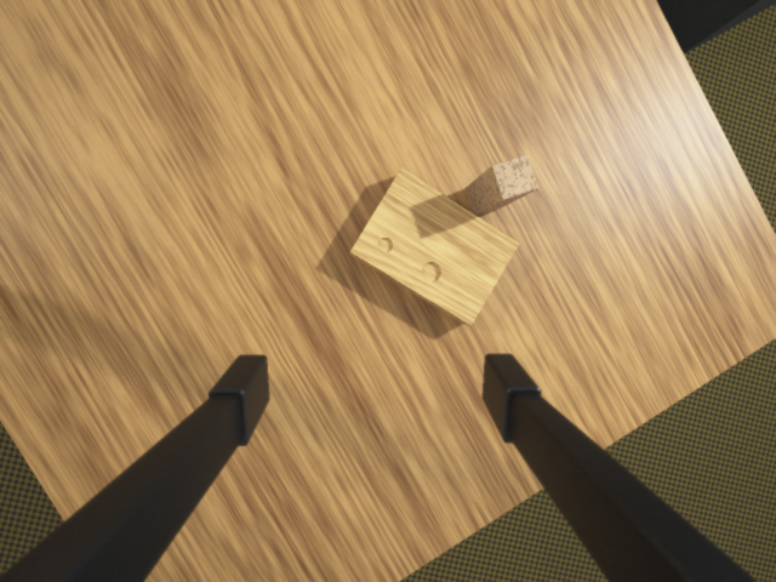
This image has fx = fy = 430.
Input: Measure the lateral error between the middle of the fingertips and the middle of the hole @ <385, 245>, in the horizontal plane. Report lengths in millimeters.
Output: 78
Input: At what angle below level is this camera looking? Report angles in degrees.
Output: 84
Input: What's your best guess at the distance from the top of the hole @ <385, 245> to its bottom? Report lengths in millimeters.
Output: 3
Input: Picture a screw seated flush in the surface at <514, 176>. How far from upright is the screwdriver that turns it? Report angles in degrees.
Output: 0
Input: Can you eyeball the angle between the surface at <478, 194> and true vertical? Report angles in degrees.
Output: 0
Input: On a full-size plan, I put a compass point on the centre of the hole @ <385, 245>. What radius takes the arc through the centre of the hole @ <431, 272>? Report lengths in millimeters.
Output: 52
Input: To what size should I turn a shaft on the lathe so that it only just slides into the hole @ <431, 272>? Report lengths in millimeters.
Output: 20
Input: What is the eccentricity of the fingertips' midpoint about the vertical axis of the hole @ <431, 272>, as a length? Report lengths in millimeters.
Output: 88
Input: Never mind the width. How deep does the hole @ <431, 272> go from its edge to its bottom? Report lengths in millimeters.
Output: 4
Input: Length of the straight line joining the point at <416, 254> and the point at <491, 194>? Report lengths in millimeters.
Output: 88
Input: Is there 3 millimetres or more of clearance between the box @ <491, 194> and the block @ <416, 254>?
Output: Yes
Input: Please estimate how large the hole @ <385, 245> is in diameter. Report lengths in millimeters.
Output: 15
